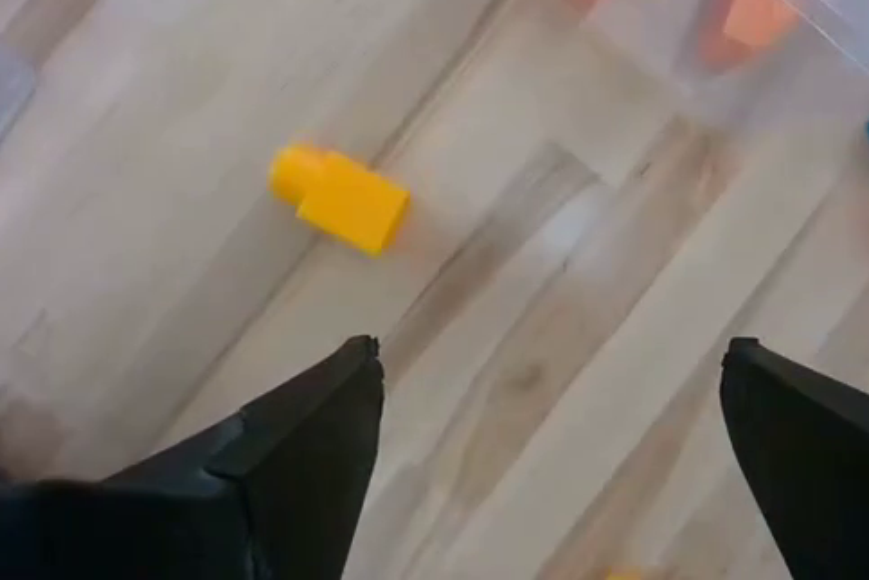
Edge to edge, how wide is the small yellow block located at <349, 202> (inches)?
Close to 1.2 in.
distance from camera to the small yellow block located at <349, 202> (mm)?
I'd say 245 mm.
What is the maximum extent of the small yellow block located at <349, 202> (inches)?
It measures roughly 2.4 in.
